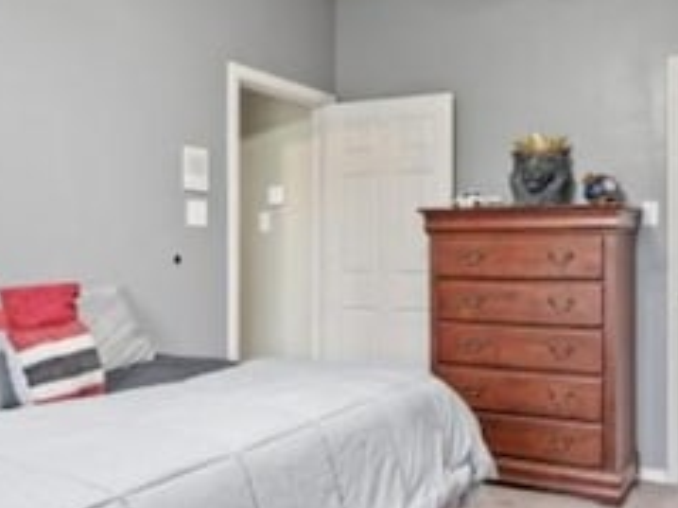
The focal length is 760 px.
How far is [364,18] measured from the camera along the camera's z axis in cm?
457

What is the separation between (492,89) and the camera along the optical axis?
13.5 ft

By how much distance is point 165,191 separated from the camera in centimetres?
349

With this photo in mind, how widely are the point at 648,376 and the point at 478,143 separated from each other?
4.97ft

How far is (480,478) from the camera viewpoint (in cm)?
243

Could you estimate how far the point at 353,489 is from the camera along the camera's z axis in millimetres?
1862

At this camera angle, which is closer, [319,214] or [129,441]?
[129,441]

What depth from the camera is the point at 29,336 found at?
232cm

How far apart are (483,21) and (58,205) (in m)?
2.45

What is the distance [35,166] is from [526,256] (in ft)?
6.89

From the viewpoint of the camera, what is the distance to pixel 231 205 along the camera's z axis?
3806mm

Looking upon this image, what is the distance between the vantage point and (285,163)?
491 centimetres

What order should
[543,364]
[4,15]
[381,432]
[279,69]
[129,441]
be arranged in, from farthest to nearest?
1. [279,69]
2. [543,364]
3. [4,15]
4. [381,432]
5. [129,441]

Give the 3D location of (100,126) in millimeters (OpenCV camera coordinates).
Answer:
(-959, -523, 3185)

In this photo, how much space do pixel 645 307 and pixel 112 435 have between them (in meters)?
2.92

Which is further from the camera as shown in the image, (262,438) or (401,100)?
(401,100)

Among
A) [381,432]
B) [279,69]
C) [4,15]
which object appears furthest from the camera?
[279,69]

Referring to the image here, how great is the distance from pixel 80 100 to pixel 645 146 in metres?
2.63

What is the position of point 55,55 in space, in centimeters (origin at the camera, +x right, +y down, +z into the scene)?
(-107, -76, 300)

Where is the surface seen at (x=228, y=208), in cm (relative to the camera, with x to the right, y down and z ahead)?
(-53, -23, 380)

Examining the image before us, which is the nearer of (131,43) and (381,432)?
(381,432)

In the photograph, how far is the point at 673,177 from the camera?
361 cm

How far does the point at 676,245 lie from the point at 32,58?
2.95 metres
